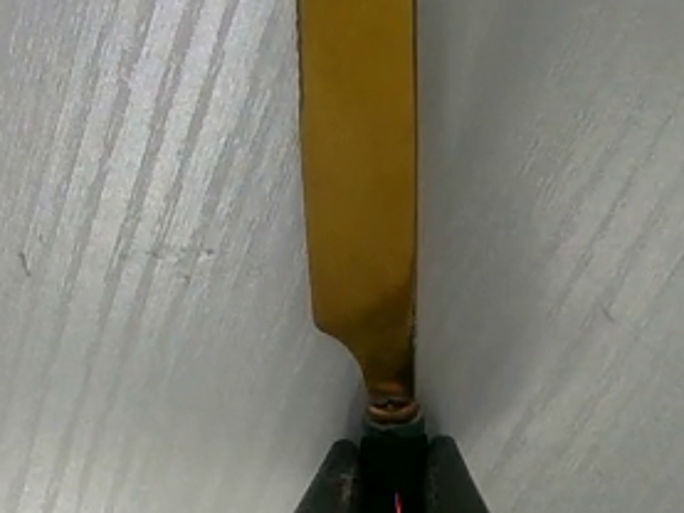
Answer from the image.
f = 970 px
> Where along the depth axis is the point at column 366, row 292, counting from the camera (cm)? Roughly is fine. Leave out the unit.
13
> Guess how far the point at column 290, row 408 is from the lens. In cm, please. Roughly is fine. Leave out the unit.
15
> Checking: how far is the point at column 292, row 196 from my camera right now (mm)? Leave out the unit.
132
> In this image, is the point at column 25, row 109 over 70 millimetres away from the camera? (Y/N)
Y
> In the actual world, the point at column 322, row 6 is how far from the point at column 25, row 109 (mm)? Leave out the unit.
42
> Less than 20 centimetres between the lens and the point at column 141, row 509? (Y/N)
Y
